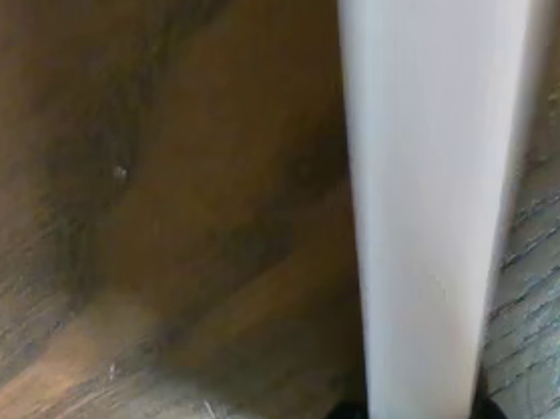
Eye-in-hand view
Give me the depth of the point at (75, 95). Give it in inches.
3.5 inches.
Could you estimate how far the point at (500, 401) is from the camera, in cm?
9.1 centimetres.
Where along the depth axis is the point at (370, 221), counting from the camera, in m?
0.084 metres.
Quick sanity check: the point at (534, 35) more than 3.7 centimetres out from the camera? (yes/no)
Yes.
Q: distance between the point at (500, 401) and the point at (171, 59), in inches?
2.6 inches.
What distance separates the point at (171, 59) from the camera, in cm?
8.5 centimetres.
